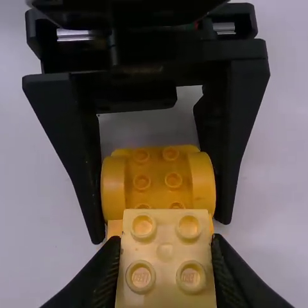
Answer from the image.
[request] Which is the far one, the pale yellow block at (165, 250) or pixel (67, 233)?
[reply] Pixel (67, 233).
[request] Tell me how far into the scene pixel (30, 157) sits, measured from the camera. In cm, please.
[reply] I'd estimate 16.5 cm.
[request] Estimate the extra distance from the camera to pixel (151, 153) compared with pixel (61, 31). In cm, please.
[reply] Pixel (151, 153) is 2.5 cm farther back.
[request] Check: pixel (226, 177) nearer than 20 cm to camera? (Y/N)
[reply] Y
[request] Give the depth of pixel (243, 61) relative to the camera. In cm, please.
[reply] It's 10.7 cm away.
[request] what depth is pixel (117, 267) at
In cm, please.
[reply] It's roughly 8.2 cm from the lens.
